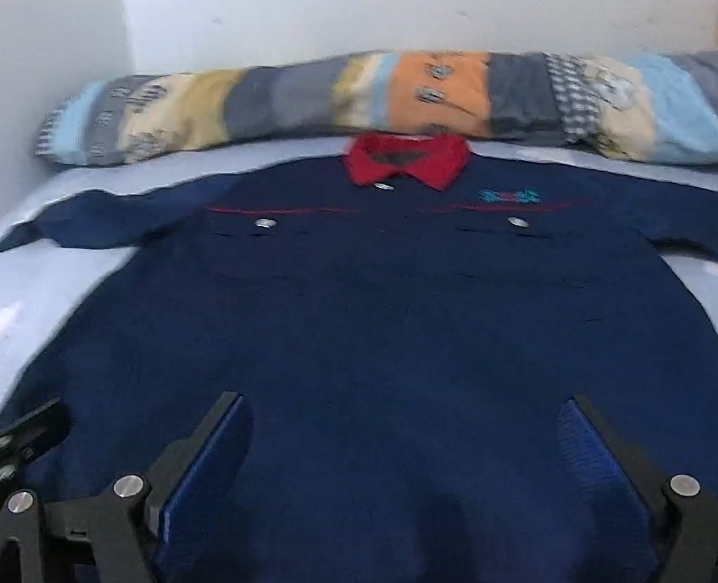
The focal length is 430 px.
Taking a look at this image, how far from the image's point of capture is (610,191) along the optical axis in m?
0.483

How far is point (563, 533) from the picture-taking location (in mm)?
178

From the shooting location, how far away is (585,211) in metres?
0.441

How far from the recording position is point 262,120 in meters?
0.716

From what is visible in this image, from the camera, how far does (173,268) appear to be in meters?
0.411

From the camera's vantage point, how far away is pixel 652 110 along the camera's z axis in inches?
20.84

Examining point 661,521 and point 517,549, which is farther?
point 517,549

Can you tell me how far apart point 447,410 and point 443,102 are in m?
0.548

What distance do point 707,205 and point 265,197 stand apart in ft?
1.951

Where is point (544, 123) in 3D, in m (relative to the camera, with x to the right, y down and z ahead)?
(0.290, -0.268, 0.597)

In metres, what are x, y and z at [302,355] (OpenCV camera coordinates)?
(-0.040, 0.046, 0.300)

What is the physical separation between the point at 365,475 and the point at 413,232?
0.277 m

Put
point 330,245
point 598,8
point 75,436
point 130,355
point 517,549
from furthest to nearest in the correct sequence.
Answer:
point 598,8, point 330,245, point 130,355, point 75,436, point 517,549

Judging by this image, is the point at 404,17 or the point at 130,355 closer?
the point at 130,355

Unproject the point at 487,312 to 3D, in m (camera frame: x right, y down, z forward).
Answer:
(0.098, 0.017, 0.317)

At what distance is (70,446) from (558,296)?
403 mm

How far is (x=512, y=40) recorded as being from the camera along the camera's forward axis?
979 mm

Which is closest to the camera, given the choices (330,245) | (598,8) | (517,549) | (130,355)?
(517,549)

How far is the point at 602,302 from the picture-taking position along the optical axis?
12.13 inches

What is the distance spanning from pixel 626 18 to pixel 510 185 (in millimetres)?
909

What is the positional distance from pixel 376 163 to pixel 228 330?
35.6 cm

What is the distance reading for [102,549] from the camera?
0.182 feet

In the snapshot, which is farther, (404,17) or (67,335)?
(404,17)
